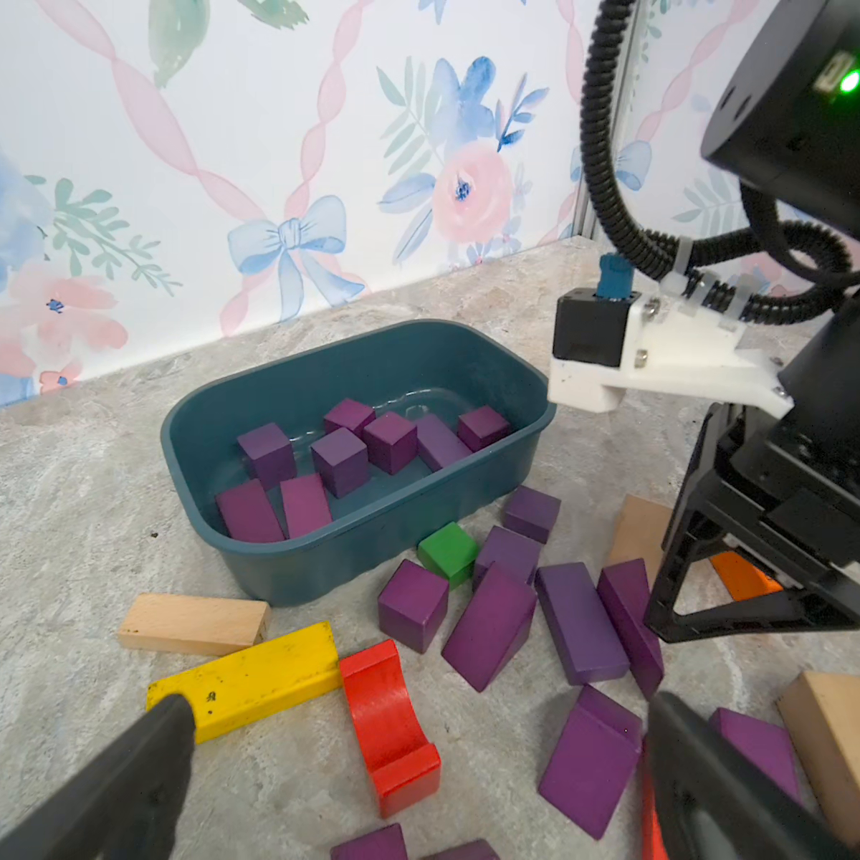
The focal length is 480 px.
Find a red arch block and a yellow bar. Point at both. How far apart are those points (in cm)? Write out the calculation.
Red arch block: pixel (393, 728), depth ≈ 21.8 cm
Yellow bar: pixel (250, 682), depth ≈ 23.3 cm
Offset in the image plane ≈ 7.1 cm
Depth offset = 23.3 - 21.8 = 1.5 cm
Total distance = √(offset in the image plane² + depth offset²) = √(7.1² + 1.5²) = 7.3 cm
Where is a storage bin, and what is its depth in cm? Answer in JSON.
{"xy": [341, 549], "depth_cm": 25.6}
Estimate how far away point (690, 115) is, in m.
0.640
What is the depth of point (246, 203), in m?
0.502
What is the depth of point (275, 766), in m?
0.220
